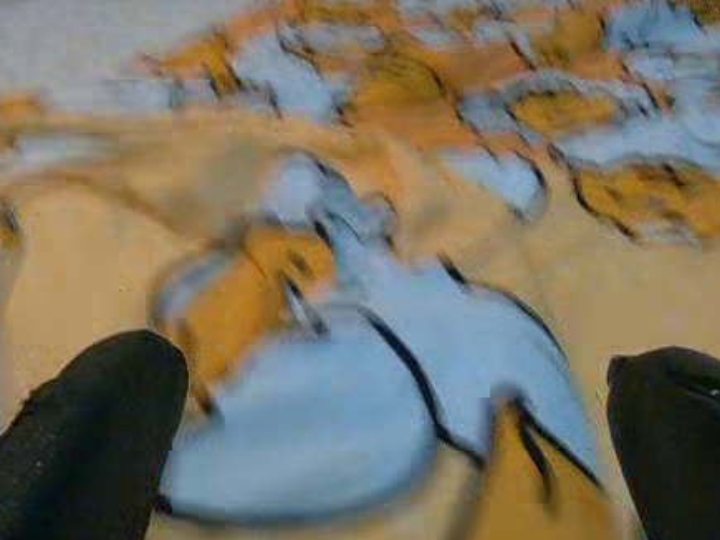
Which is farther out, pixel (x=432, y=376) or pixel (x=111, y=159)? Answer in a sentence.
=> Of the two, pixel (x=432, y=376) and pixel (x=111, y=159), the farther is pixel (x=111, y=159).
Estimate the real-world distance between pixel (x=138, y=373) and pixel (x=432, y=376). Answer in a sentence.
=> Measured in 3D, the distance from pixel (x=138, y=373) to pixel (x=432, y=376) is 0.207 m.
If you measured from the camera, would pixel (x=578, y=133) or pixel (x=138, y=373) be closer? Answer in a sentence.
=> For pixel (x=578, y=133) versus pixel (x=138, y=373), closer to the camera is pixel (x=138, y=373).
